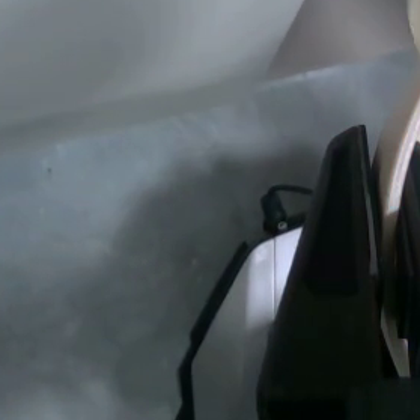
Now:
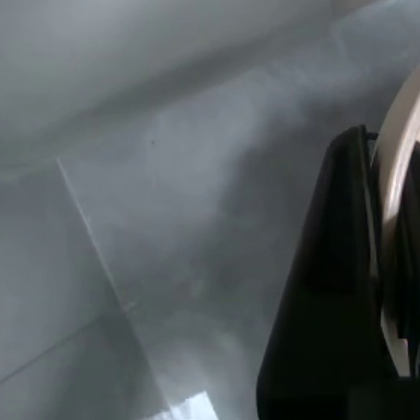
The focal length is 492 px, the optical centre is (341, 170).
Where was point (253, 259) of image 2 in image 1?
[138, 301]
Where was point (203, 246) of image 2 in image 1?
[86, 283]
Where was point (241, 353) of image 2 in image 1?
[109, 402]
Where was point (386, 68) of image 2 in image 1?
[291, 134]
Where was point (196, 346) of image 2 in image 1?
[58, 394]
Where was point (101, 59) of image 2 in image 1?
[75, 79]
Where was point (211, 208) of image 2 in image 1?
[101, 245]
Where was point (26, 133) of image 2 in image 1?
out of view
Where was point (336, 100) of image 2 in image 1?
[243, 155]
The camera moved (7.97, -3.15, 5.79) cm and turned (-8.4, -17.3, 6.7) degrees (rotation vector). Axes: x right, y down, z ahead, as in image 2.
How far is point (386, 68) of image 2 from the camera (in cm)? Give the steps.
Match in image 1: (291, 134)
Lens distortion: small
Corrected for the turn = (291, 134) rotated by (8.4, 17.3, -6.7) degrees = (433, 56)
Shift in x = 433 − 386 = 47 px
Pixels from centre = 433 − 341 = 92 px
Depth = (focal length × move right − pixels from centre × move ahead) ÷ shift = (492 × 7.97 − 92 × 5.79) ÷ 47 = (3921.24 − 532.68) ÷ 47 = 3388.56 ÷ 47 = 72.1 cm
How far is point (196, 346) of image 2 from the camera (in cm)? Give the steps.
Match in image 1: (58, 394)
Lens distortion: too large to triangulate
Depth ≈ 72.1 cm
